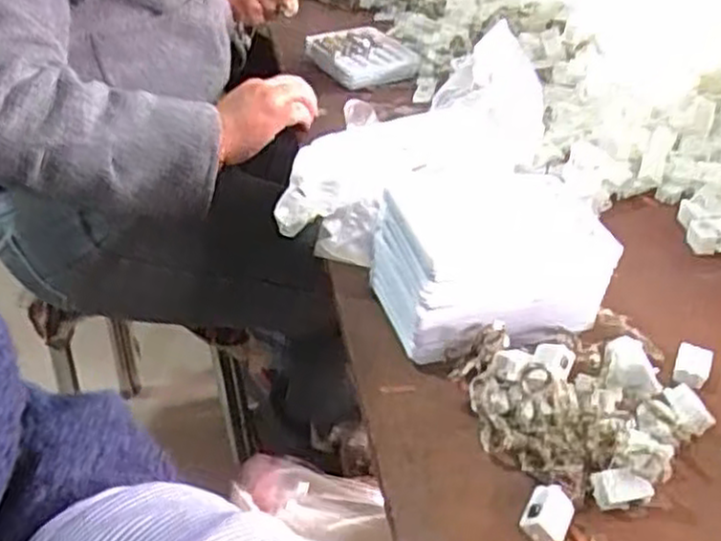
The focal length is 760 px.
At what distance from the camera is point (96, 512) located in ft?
0.930

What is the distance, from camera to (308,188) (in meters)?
0.564

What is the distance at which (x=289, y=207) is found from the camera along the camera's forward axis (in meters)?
0.557

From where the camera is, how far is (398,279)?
0.502m

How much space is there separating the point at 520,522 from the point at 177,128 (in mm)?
510

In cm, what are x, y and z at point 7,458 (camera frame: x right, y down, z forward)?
(-13.9, 7.4, 28.9)

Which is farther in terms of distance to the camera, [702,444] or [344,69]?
[344,69]

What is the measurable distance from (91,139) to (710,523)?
572mm

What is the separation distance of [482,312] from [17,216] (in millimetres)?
645

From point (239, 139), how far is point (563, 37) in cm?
38.8

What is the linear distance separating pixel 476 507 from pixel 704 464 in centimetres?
13.5

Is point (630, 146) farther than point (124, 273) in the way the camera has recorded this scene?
No

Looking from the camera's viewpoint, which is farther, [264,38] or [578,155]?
[264,38]

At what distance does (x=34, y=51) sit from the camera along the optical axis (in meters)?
0.693

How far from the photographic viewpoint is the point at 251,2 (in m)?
1.028

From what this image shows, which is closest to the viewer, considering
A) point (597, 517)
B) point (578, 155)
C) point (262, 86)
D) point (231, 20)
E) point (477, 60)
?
point (597, 517)

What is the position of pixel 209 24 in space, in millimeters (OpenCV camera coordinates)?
(-183, -298, 926)

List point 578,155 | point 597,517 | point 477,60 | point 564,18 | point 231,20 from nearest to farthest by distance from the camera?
point 597,517, point 477,60, point 578,155, point 564,18, point 231,20

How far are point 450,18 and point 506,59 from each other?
514mm

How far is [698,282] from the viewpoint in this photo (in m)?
0.606

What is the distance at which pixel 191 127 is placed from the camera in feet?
2.441

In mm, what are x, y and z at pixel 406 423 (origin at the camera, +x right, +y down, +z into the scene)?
(28, 93, 460)

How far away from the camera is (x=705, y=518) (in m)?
0.409
